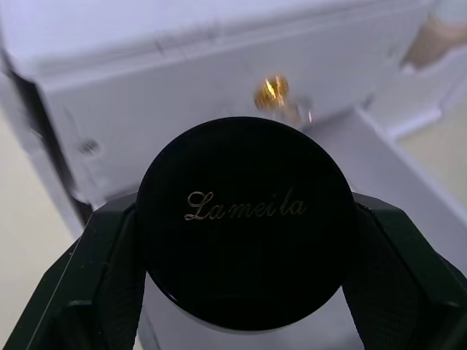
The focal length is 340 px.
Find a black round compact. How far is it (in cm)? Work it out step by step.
Location: (248, 224)
Opposite edges: (139, 234), (355, 213)
Span in pixels = sqrt((355 - 139)**2 + (234 - 213)**2) = 217 px
True span ~ 5.0 cm
Distance = focal length * true span / span in pixels = 340 * 5.0 / 217 = 7.8 cm
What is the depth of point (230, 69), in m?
0.113
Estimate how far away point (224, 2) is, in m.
0.120
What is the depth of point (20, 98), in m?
0.092
